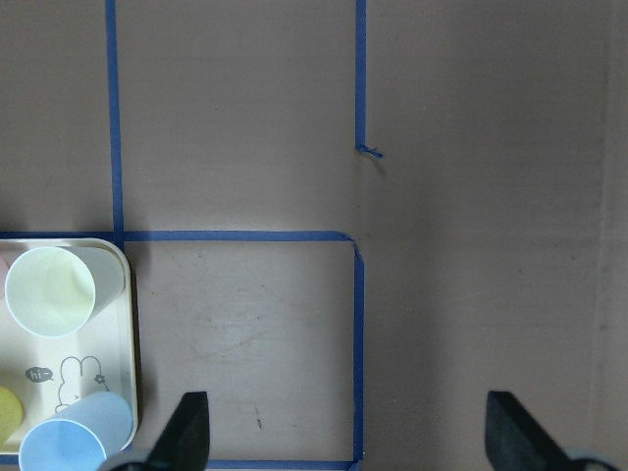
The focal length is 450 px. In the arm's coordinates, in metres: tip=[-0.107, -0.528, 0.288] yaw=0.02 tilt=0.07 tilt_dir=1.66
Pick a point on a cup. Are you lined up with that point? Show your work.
Cup: at (57, 287)
Spot straight below the gripper: (333, 283)
Gap right in the image ≈ -0.267 m
Gap up in the image ≈ 0.006 m
Image right, in the arm's axes = (cos(yaw), sin(yaw)) = (cos(0.02), sin(0.02)) = (1.000, 0.020)
Image up, in the arm's axes = (-sin(yaw), cos(yaw)) = (-0.020, 1.000)
Move = gap right * image right + gap up * image up = -0.267 * (1.000, 0.020) + 0.006 * (-0.020, 1.000) = (-0.267, 0.001) m
New position = tip + move = (-0.107, -0.528) + (-0.267, 0.001) = (-0.374, -0.527) m
Distance to move = sqrt((-0.267)^2 + 0.001^2) = 0.267 m
Lined up (within 0.02 m)? 0.267 >= 0.02, so no
